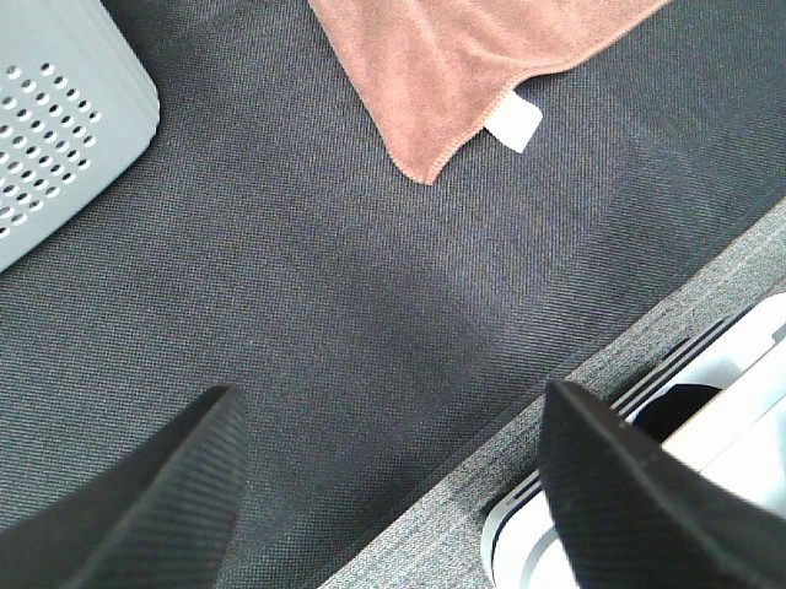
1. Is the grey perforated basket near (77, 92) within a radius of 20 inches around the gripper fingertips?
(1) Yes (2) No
(1)
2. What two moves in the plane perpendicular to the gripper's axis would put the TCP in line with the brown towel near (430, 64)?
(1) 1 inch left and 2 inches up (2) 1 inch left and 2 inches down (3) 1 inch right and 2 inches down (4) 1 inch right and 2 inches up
(4)
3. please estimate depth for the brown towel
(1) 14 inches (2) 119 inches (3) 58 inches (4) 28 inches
(1)
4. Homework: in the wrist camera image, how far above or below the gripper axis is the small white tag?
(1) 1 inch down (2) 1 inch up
(2)
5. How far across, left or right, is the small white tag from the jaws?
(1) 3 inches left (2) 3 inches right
(2)
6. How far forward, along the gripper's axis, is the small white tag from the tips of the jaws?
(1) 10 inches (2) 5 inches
(1)
